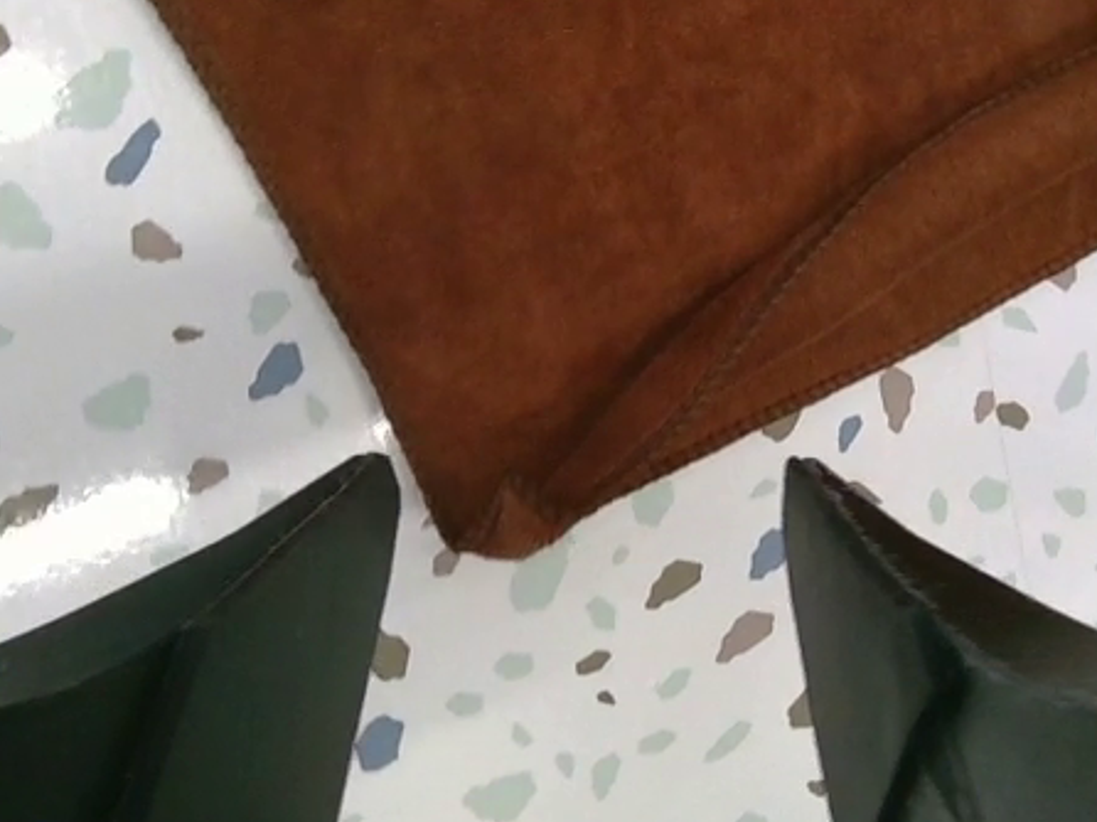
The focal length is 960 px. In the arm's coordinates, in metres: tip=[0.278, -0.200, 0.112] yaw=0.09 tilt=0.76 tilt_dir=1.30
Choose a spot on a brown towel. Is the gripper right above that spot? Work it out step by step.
Brown towel: at (662, 67)
Going straight down, the gripper lands at: (478, 363)
Error right in the picture ≈ 0.048 m
Error up in the picture ≈ 0.073 m
Picture right, in the arm's axes = (cos(yaw), sin(yaw)) = (cos(0.09), sin(0.09)) = (0.996, 0.090)
Picture up, in the arm's axes = (-sin(yaw), cos(yaw)) = (-0.090, 0.996)
Move = error right × picture right + error up × picture up = 0.048 × (0.996, 0.090) + 0.073 × (-0.090, 0.996) = (0.041, 0.077) m
New position = tip + move = (0.278, -0.200) + (0.041, 0.077) = (0.319, -0.123) m
Distance to move = √(0.041² + 0.077²) = 0.087 m
Lined up (within 0.02 m)? 0.087 ≥ 0.02, so no
